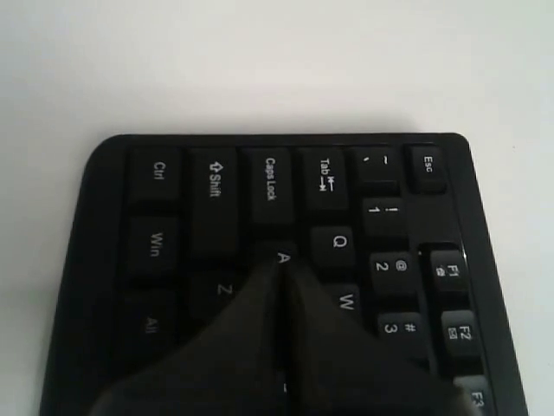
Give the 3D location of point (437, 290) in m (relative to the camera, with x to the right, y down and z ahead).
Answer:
(0.052, 0.032, 0.138)

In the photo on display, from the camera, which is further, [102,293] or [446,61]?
[446,61]

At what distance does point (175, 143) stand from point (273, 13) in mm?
84

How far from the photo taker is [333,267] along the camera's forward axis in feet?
0.450

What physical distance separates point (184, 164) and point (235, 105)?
4.3 centimetres

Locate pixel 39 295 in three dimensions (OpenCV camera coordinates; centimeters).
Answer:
(-7.8, 3.5, 14.2)

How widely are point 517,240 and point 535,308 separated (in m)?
0.026

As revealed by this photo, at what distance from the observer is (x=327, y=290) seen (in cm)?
13.4

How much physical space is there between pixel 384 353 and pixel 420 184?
9.2 cm

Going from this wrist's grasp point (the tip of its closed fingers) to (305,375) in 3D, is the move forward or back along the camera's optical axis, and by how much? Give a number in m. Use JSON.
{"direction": "back", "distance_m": 0.059}

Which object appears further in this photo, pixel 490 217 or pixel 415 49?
pixel 415 49

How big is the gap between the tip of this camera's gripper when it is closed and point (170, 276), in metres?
0.037

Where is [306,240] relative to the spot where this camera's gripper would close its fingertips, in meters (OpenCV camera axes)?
(0.008, -0.017, 0.020)

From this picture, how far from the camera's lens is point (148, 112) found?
0.169 meters

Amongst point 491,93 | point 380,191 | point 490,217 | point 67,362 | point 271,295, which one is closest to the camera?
point 271,295

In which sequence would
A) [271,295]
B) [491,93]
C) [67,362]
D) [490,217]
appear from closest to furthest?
1. [271,295]
2. [67,362]
3. [490,217]
4. [491,93]

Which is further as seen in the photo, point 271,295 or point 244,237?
point 244,237

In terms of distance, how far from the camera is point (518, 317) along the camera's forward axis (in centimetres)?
16.2

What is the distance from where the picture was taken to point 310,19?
195 millimetres

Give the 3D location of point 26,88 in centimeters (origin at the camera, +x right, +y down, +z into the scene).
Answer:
(-9.6, -3.9, 16.6)

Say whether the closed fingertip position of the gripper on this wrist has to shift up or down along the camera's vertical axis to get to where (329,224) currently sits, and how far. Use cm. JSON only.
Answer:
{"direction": "up", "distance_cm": 2.2}

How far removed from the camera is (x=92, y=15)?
7.10 inches

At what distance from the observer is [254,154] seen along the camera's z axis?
0.148 meters

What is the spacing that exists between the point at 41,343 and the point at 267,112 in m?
0.115

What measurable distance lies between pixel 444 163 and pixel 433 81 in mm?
54

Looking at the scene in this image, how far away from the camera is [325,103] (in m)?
0.182

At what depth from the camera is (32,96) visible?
0.541ft
